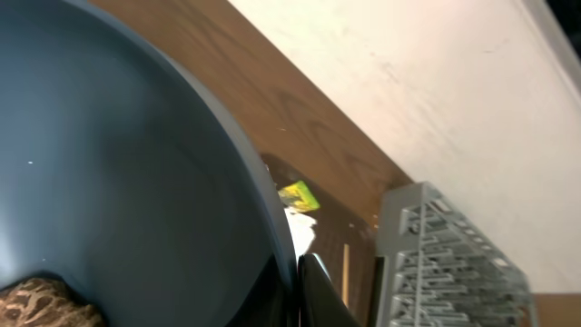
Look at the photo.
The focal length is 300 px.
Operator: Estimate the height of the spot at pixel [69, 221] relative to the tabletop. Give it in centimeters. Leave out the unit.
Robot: 20.5
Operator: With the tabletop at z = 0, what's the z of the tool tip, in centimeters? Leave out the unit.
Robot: 30.0
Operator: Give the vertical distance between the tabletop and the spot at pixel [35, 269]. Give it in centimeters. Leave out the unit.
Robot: 18.0
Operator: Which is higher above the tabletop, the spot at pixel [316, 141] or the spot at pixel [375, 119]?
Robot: spot at pixel [375, 119]
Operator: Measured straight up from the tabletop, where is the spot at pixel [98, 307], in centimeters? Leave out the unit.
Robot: 19.7
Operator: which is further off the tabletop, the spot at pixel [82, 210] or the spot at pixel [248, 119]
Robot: spot at pixel [82, 210]
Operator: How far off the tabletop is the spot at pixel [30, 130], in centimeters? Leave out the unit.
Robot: 22.7
